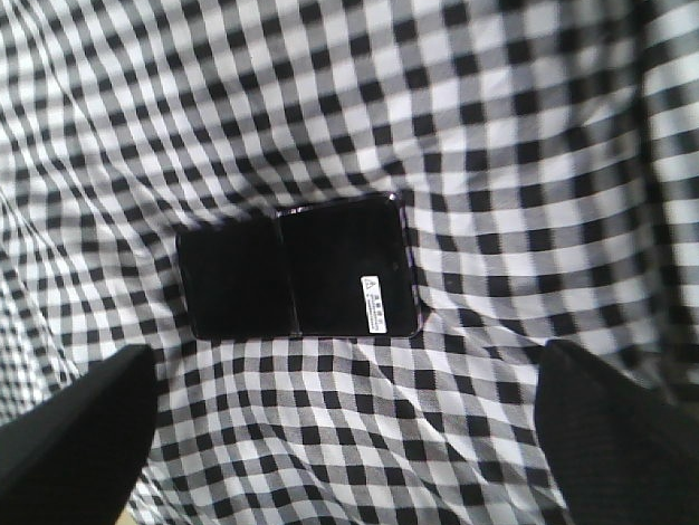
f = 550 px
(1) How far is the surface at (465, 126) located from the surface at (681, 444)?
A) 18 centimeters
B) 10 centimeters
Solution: A
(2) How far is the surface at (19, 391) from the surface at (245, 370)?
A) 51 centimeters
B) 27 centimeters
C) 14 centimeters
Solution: B
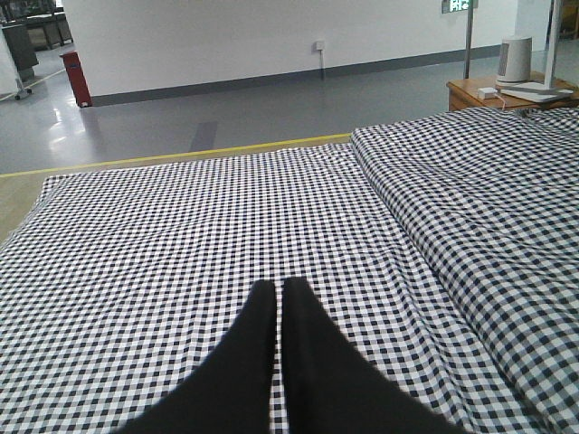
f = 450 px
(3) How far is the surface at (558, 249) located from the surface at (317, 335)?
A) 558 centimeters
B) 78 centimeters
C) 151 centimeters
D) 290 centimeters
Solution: B
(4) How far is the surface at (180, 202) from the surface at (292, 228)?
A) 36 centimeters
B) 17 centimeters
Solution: A
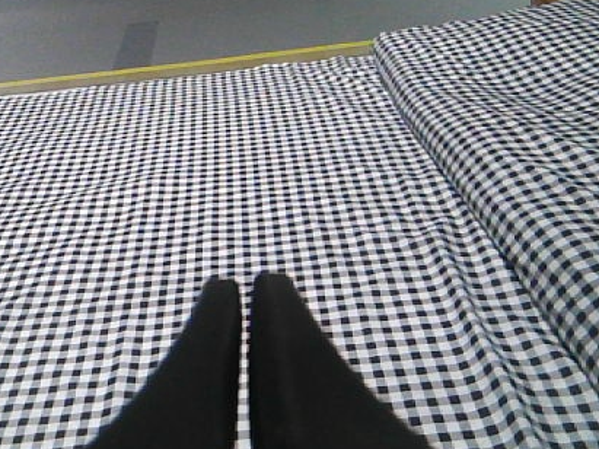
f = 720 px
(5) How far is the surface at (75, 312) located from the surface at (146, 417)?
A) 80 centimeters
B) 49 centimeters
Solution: A
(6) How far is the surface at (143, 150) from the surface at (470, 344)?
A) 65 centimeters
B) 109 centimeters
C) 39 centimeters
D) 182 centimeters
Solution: A
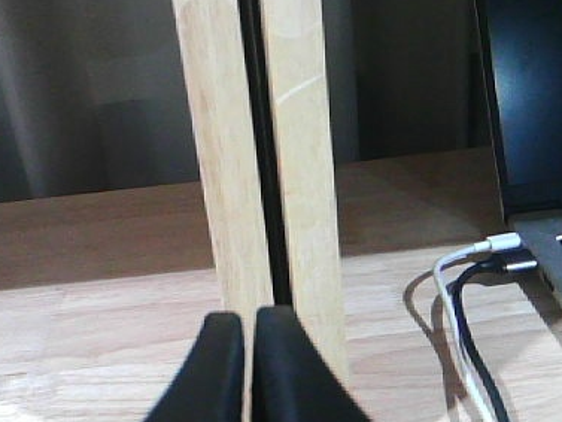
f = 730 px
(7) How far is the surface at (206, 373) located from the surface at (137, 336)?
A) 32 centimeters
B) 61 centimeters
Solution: A
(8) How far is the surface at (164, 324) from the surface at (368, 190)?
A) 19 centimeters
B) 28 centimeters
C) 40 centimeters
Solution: A
